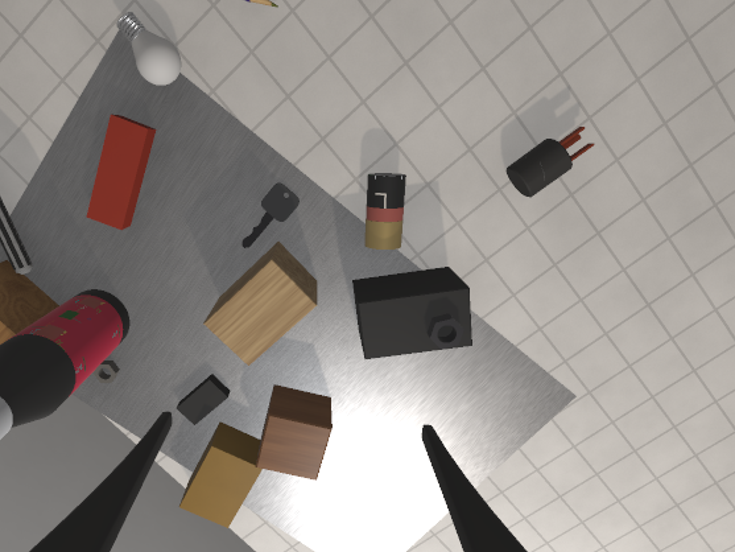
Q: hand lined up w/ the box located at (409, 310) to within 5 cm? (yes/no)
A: No.
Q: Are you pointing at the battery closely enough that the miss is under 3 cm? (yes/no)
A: No.
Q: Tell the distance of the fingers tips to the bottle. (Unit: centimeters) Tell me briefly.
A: The bottle is 19.2 cm away.
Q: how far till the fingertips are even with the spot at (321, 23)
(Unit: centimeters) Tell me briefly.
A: About 23.2 cm.
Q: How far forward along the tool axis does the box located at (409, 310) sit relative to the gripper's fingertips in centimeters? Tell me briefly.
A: 17.5 cm or so.
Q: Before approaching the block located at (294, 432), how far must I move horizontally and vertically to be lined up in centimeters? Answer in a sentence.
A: Move 0.7 cm to the left and 12.1 cm down to align with the block located at (294, 432).
